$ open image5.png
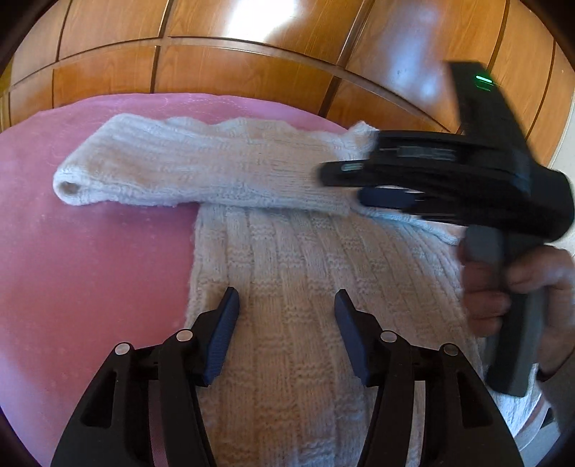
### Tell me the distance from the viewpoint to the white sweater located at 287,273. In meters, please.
0.139

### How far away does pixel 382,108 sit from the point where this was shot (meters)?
0.417

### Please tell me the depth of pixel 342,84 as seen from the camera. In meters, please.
0.380

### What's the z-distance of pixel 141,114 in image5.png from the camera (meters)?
0.246

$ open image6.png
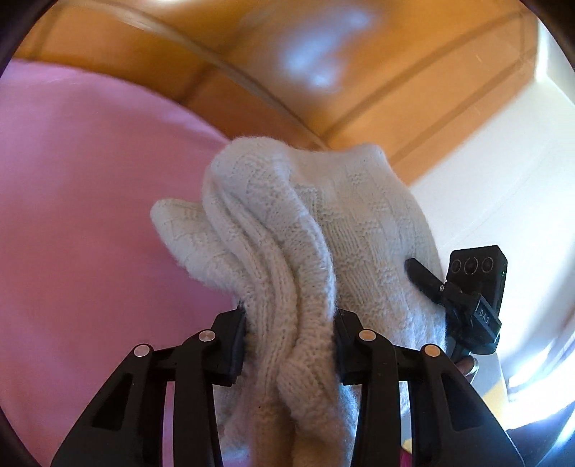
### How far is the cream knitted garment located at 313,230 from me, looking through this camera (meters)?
0.100

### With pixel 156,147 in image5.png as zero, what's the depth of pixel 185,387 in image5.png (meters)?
-0.121

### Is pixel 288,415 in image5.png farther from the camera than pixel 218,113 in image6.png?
No.

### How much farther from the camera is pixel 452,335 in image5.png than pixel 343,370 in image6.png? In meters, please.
0.056

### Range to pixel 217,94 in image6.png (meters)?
0.360

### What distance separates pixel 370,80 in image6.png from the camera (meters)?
0.444

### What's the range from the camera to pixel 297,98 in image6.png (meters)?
0.444

